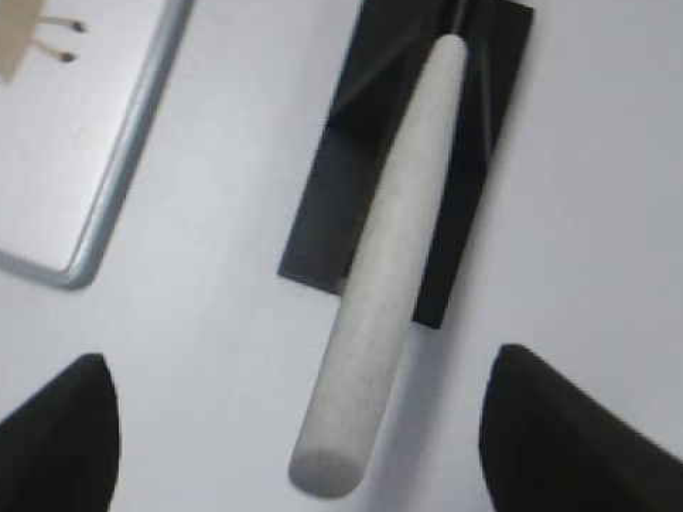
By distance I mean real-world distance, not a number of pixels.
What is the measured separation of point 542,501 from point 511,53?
0.266 metres

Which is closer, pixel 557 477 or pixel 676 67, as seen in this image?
pixel 557 477

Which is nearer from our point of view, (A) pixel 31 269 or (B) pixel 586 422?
(B) pixel 586 422

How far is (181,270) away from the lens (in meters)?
0.319

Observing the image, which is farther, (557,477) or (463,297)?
(463,297)

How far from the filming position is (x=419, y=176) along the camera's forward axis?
183 millimetres

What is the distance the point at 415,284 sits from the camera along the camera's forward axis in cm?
18.2

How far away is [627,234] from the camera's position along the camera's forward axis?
323mm

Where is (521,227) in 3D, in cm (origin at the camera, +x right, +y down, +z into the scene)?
(8.2, -1.3, 32.3)

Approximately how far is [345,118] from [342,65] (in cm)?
3.8

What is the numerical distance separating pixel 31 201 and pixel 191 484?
148 mm

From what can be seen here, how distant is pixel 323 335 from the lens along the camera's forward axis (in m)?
0.318

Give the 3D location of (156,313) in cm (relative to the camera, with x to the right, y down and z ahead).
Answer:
(-8.6, 2.6, 31.7)

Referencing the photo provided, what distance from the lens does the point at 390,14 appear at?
0.325 metres

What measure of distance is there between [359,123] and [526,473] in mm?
220

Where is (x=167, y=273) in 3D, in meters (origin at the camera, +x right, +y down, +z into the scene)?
(-0.081, 0.008, 0.318)

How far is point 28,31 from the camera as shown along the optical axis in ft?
1.046

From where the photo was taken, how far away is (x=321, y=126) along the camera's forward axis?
32.5cm

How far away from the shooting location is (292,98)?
0.325 m

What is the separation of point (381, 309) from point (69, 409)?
3.76 inches

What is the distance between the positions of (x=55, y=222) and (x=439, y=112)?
20.3 cm
